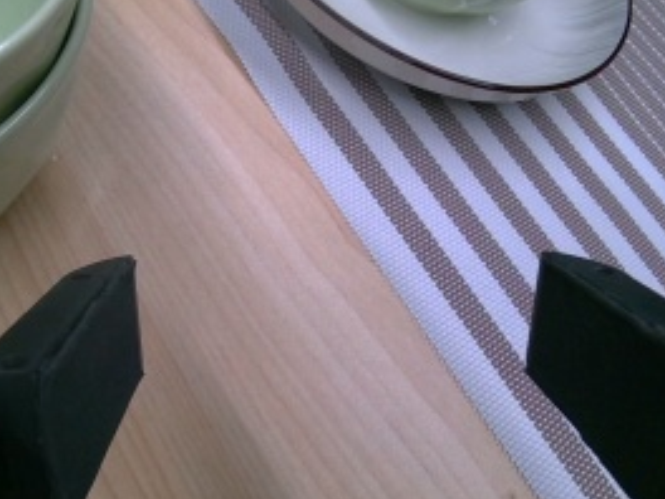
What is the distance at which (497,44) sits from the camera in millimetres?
245

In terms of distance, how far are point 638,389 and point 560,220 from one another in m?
0.16

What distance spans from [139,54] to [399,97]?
10.1cm

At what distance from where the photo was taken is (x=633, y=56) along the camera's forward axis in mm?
288

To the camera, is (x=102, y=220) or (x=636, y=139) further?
(x=636, y=139)

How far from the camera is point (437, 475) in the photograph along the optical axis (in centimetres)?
16.7

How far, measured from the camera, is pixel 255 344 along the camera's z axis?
0.16m

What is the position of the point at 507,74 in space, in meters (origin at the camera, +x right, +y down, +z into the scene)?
(0.072, -0.073, 0.233)

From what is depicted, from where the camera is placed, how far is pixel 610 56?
22.5 centimetres

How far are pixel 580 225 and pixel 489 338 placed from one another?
0.07 metres

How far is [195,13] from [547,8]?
0.17 meters

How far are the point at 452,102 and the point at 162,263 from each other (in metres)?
0.14

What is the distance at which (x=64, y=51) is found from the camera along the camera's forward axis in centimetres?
10.6

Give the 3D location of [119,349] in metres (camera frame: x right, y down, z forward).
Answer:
(-0.034, 0.016, 0.085)

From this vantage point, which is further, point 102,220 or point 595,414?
point 102,220

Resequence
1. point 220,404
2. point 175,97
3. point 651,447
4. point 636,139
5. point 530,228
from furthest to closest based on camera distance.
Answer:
point 636,139
point 530,228
point 175,97
point 220,404
point 651,447

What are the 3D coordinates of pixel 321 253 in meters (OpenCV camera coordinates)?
(-0.004, 0.001, 0.182)

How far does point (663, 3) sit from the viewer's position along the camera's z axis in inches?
12.56

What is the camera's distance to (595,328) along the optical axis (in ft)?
0.28

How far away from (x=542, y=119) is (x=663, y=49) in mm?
111

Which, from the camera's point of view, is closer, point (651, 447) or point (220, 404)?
point (651, 447)

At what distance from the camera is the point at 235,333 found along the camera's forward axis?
6.35 inches

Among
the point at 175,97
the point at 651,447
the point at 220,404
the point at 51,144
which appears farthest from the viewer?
the point at 175,97
